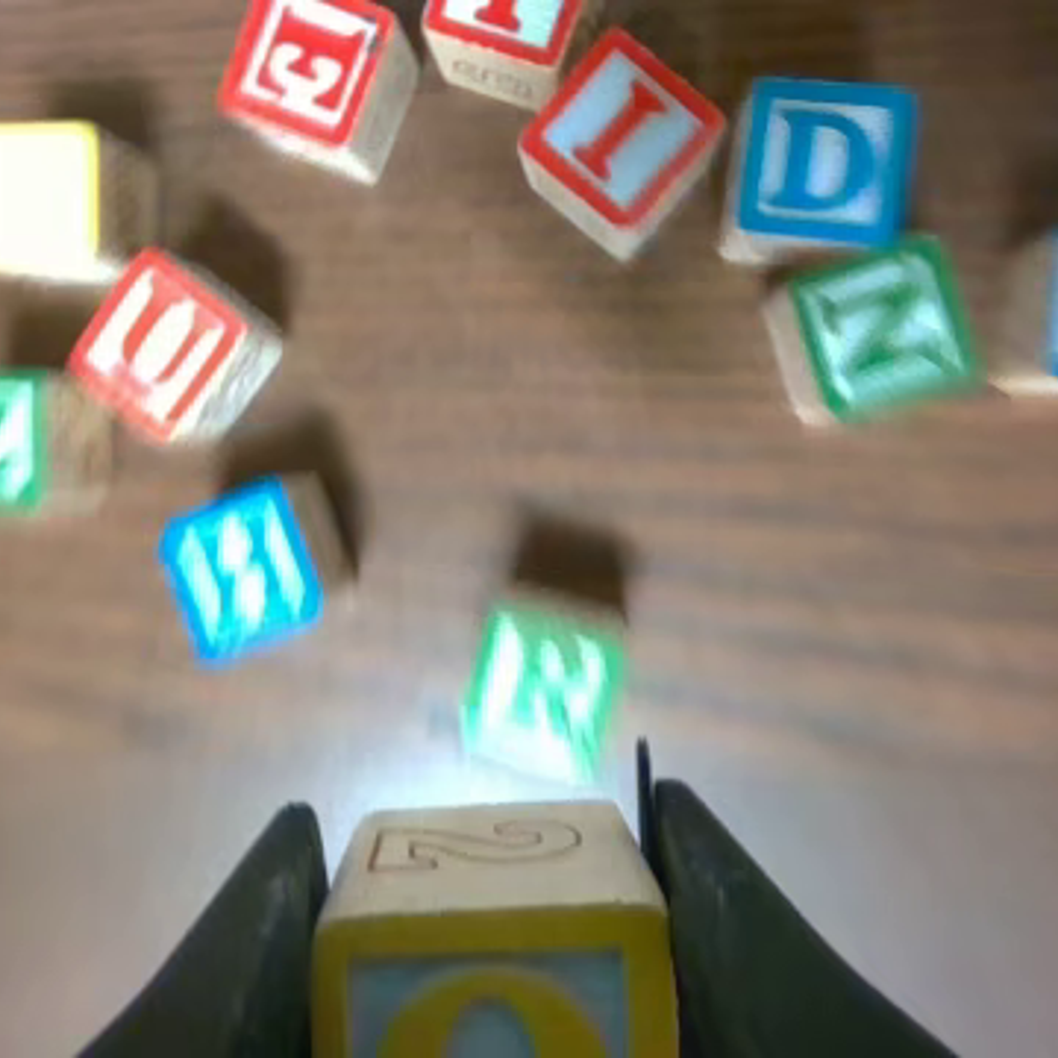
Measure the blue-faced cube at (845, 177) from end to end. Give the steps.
Real span ~ 3.4 cm
Edge pixels: (734, 166), (909, 184)
Apparent span = sqrt((909 - 734)**2 + (184 - 166)**2) = 176 px
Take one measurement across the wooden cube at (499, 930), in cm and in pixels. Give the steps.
Real span ~ 2.8 cm
Edge pixels: (315, 930), (668, 930)
Apparent span = 668 - 315 = 353 px
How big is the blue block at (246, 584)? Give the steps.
Real span ~ 3.3 cm
Edge pixels: (214, 503), (269, 642)
Apparent span = sqrt((269 - 214)**2 + (642 - 503)**2) = 149 px
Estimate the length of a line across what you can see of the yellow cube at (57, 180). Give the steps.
Real span ~ 3.4 cm
Edge pixels: (57, 121), (57, 280)
Apparent span = 280 - 121 = 159 px
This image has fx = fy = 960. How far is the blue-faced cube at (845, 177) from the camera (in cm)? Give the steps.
Depth = focal length * real span / apparent span = 960 * 3.4 / 176 = 18.5 cm
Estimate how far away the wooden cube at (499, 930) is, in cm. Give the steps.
Depth = focal length * real span / apparent span = 960 * 2.8 / 353 = 7.6 cm
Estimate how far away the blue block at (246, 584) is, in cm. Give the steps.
Depth = focal length * real span / apparent span = 960 * 3.3 / 149 = 21.3 cm
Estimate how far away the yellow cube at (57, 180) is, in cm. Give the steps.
Depth = focal length * real span / apparent span = 960 * 3.4 / 159 = 20.5 cm
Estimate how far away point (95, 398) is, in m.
0.23
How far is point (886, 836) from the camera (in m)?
0.22
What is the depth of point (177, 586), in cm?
21.3
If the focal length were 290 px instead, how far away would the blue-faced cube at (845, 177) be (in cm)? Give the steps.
Depth = focal length * real span / apparent span = 290 * 3.4 / 176 = 5.6 cm
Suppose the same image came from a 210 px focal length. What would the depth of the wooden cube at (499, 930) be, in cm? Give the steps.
Depth = focal length * real span / apparent span = 210 * 2.8 / 353 = 1.7 cm
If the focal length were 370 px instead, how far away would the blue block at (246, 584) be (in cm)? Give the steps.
Depth = focal length * real span / apparent span = 370 * 3.3 / 149 = 8.2 cm
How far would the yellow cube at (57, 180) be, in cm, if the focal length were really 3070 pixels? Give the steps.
Depth = focal length * real span / apparent span = 3070 * 3.4 / 159 = 65.6 cm
